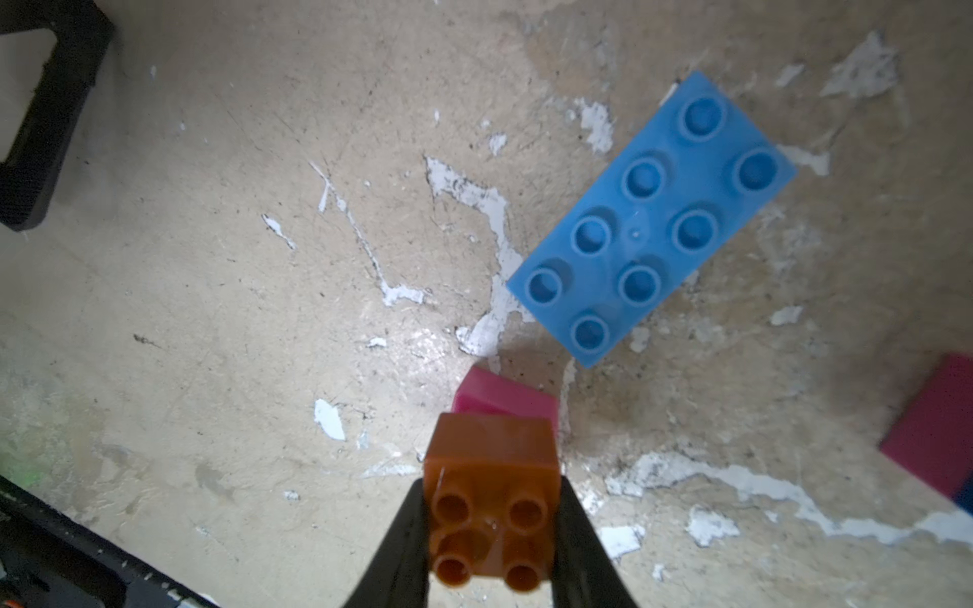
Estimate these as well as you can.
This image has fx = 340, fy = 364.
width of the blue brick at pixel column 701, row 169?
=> 3.1 centimeters
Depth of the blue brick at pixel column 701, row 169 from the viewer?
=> 8.0 centimeters
